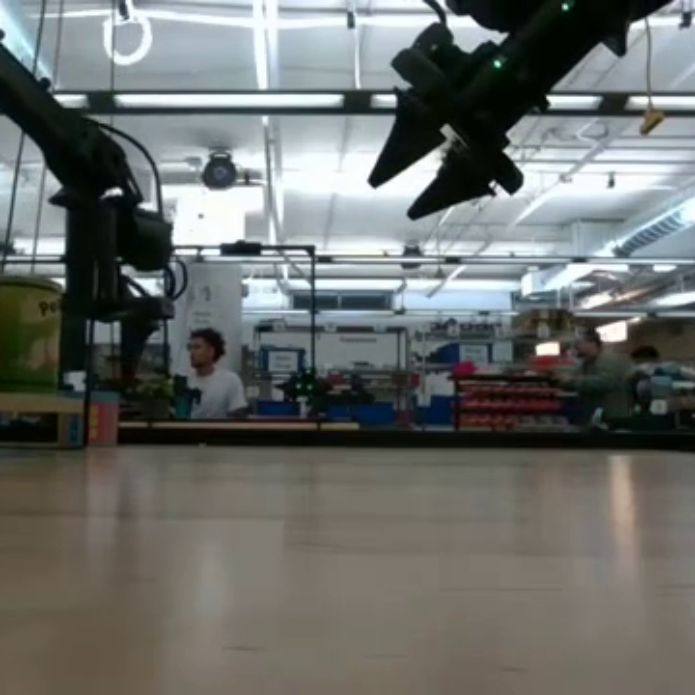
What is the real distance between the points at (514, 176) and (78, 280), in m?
0.455
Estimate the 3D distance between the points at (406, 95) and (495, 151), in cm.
12.2
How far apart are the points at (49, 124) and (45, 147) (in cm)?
3.5
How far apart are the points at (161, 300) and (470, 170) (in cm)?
33.4
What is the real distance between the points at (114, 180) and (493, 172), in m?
0.402
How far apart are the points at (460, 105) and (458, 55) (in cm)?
8.5
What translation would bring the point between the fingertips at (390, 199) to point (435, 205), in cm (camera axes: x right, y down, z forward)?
4.3, 0.3, 1.1
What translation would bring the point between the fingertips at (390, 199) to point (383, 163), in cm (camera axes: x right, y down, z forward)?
-1.3, -2.1, -4.1
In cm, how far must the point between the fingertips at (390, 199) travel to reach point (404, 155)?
6.4
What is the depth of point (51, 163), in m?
0.697
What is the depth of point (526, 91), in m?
0.500
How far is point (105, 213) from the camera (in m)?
0.702
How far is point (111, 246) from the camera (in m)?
0.705
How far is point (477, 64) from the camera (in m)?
0.520
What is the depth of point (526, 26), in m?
0.492
